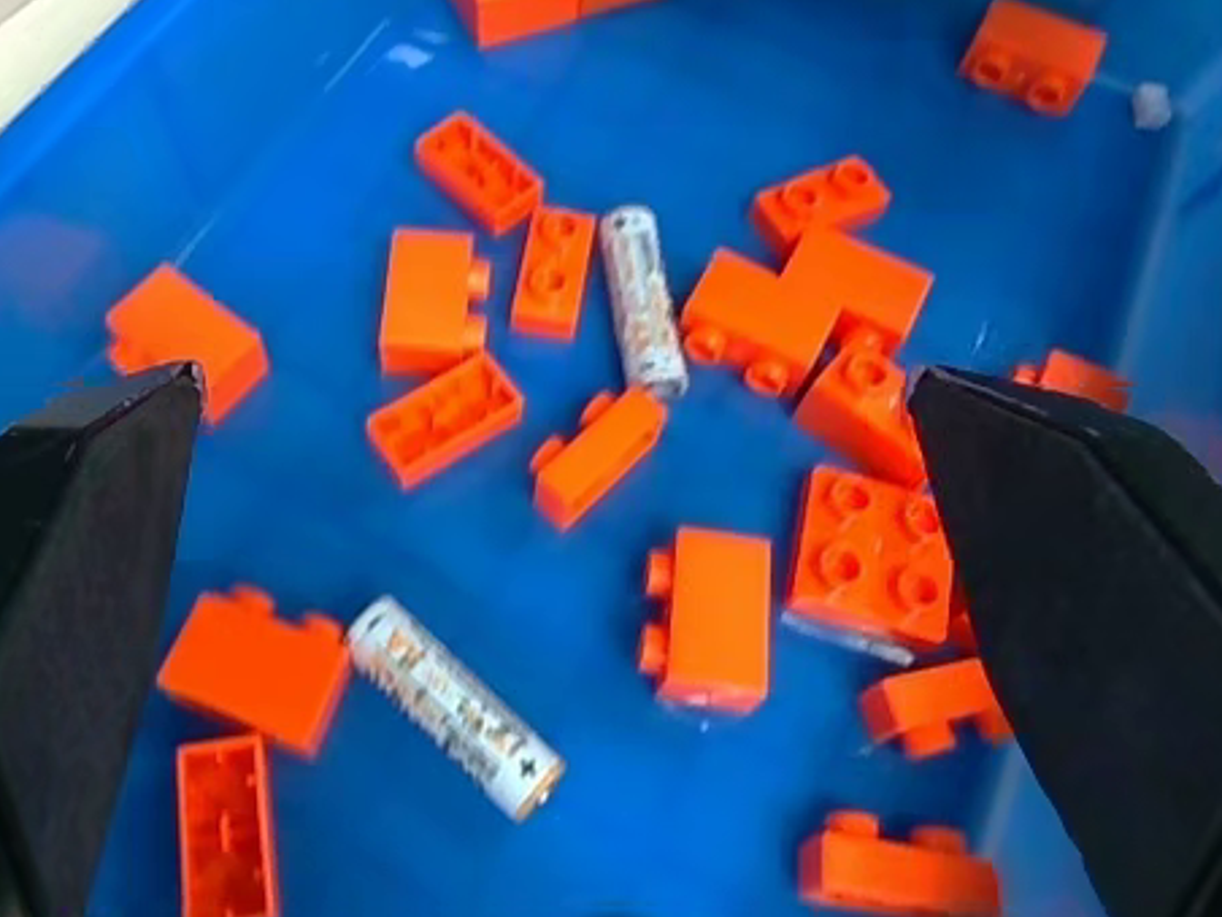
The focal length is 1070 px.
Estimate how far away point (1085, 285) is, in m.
0.25
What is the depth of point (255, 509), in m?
0.22
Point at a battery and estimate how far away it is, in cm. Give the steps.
Location: (517, 769)
Opposite edges: (357, 618), (546, 796)
Span in the image = √((546 − 357)² + (796 − 618)²) = 260 px
Physical span ≈ 4.5 cm
Depth = focal length × physical span / span in the image = 1070 × 4.5 / 260 = 18.5 cm
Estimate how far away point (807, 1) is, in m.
0.29
